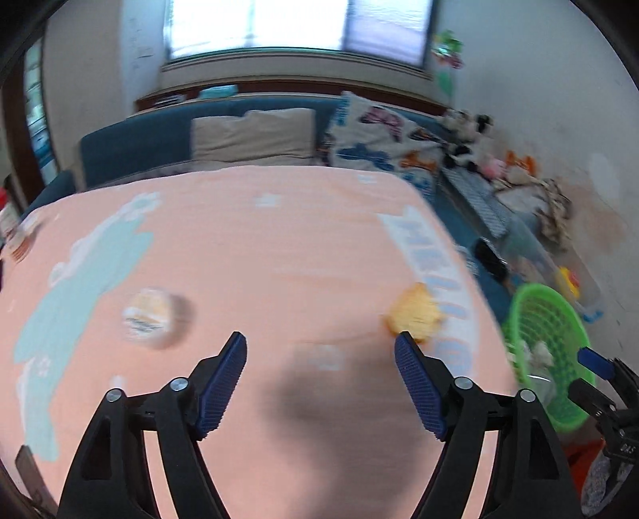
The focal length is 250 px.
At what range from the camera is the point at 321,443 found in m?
0.174

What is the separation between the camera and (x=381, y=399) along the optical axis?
206mm

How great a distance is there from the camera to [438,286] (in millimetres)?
309

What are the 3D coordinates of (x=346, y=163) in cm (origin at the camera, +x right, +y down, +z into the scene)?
(12.2, -47.4, 100.0)

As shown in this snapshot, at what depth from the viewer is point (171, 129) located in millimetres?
907

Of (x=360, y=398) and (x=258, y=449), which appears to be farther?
(x=360, y=398)

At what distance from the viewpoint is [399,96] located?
1169 mm

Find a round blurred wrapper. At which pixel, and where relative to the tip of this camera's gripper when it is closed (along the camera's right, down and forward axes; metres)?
(148, 315), offset (-0.172, 0.010, 0.072)

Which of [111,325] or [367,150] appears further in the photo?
[367,150]

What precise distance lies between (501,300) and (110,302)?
1.014m

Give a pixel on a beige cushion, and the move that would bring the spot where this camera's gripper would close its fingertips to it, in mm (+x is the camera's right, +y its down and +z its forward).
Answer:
(252, 136), offset (-292, -627, 804)

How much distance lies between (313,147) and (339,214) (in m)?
0.824

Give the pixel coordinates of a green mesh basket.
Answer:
(547, 351)

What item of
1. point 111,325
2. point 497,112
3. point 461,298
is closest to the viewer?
point 111,325

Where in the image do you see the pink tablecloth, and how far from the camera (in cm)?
[260, 248], 32.1 cm

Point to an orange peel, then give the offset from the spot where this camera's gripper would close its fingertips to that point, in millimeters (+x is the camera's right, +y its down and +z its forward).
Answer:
[415, 313], offset (109, 13, 127)

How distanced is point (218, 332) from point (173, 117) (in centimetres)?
121.4

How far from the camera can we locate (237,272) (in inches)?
11.40

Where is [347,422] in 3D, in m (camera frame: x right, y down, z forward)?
(0.025, 0.135, 0.189)

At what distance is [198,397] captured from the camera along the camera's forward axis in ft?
0.217

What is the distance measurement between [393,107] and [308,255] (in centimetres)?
122.9

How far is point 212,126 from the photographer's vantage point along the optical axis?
2.992 ft
